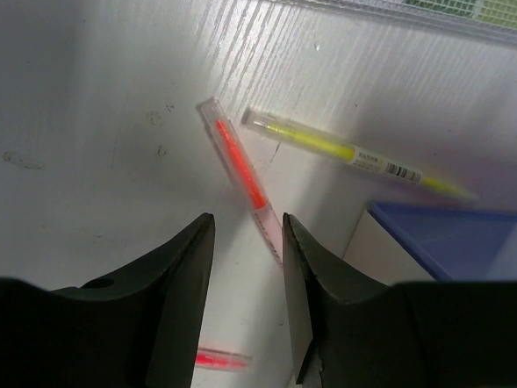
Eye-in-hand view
Operator: If the gripper moves 4 cm in the direction it points, is it still short of the orange pen seen at column 243, row 177, or not? Write 1 for yes and 0 for no.
Robot: 0
Operator: My fingers vs the orange pen seen at column 243, row 177: how far apart, left to right?
Robot: 0.2 cm left or so.
Operator: How big is the sideways gap from the hand to the yellow pen seen at column 349, row 148, and which way?
Robot: Approximately 4.8 cm right.
Operator: how far forward along the gripper's axis is the yellow pen seen at column 349, row 148 relative to the finger tips
Robot: The yellow pen seen at column 349, row 148 is 3.5 cm ahead.
